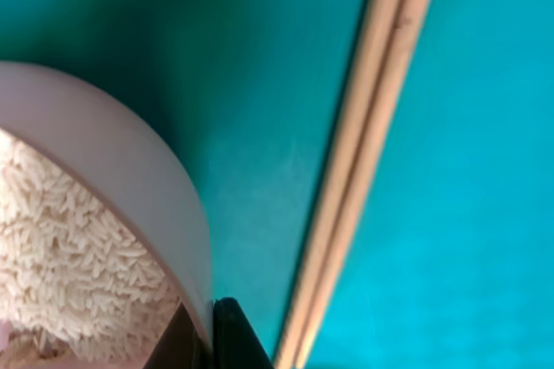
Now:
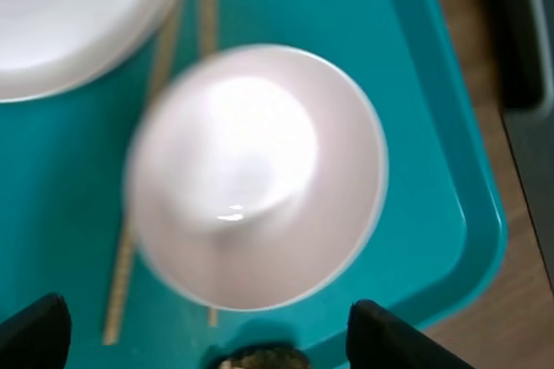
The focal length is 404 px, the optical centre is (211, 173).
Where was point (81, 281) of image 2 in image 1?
hidden
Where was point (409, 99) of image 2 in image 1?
out of view
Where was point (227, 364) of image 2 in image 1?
out of view
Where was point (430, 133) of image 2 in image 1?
out of view
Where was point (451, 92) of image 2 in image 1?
out of view
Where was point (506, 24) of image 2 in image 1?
out of view
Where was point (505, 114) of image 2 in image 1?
out of view
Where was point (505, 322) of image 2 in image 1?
out of view
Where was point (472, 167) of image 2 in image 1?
out of view
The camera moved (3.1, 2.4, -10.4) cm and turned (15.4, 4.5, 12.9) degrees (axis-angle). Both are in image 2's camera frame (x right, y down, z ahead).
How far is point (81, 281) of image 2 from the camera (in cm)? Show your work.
Match in image 1: hidden, so can't triangulate
Depth: about 23.3 cm
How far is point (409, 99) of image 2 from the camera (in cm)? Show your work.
Match in image 1: out of view, so can't triangulate
Depth: about 22.9 cm
